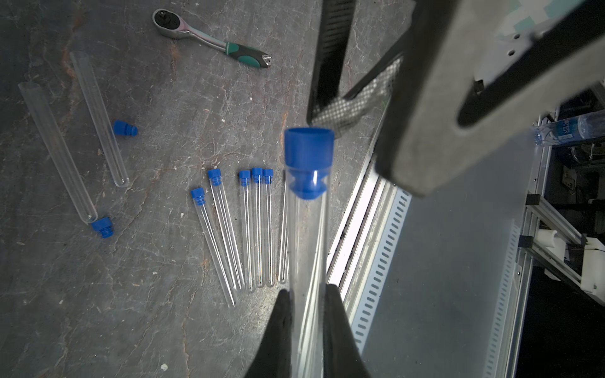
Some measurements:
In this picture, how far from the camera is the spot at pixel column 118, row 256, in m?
The estimated depth of the spot at pixel column 118, row 256 from the camera is 0.248 meters.
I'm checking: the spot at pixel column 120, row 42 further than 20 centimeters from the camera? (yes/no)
yes
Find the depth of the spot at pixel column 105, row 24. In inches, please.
In camera coordinates, the spot at pixel column 105, row 24 has a depth of 10.2 inches.
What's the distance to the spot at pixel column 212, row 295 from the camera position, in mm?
The distance between the lens and the spot at pixel column 212, row 295 is 281 millimeters.
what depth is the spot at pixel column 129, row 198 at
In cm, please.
The camera is separated from the spot at pixel column 129, row 198 by 25.6 centimeters.
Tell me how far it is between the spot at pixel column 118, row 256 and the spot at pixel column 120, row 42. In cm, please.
In the real scene, the spot at pixel column 118, row 256 and the spot at pixel column 120, row 42 are separated by 24.6 centimeters, point to point.
